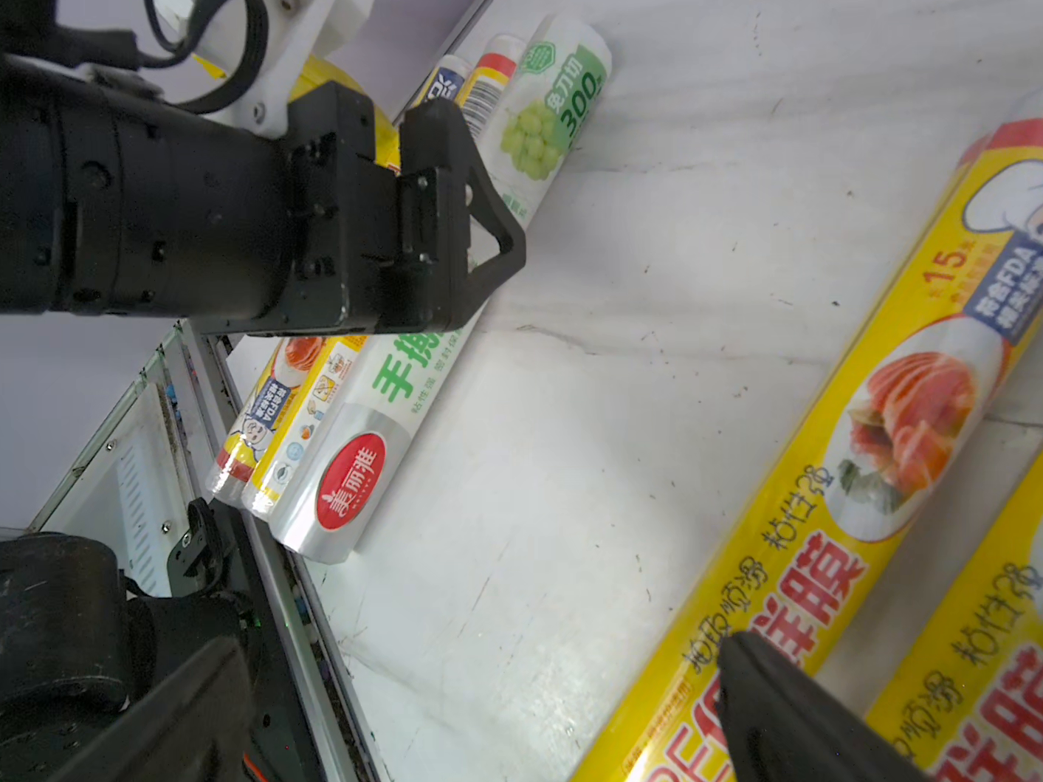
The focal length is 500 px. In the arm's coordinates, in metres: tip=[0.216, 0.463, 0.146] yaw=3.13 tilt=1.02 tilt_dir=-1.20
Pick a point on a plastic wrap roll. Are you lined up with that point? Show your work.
Plastic wrap roll: at (1025, 212)
Going straight down, the gripper lands at: (651, 651)
Offset right in the picture ≈ 0.136 m
Offset up in the picture ≈ 0.111 m
Picture right, in the arm's axes = (cos(yaw), sin(yaw)) = (cos(3.13), sin(3.13)) = (-1.000, 0.012)
Picture up, in the arm's axes = (-sin(yaw), cos(yaw)) = (-0.012, -1.000)
Move = offset right × picture right + offset up × picture up = 0.136 × (-1.000, 0.012) + 0.111 × (-0.012, -1.000) = (-0.137, -0.109) m
New position = tip + move = (0.216, 0.463) + (-0.137, -0.109) = (0.079, 0.354) m
Length of the move = √((-0.137)² + (-0.109)²) = 0.175 m
Lined up (within 0.02 m)? 0.175 ≥ 0.02, so no
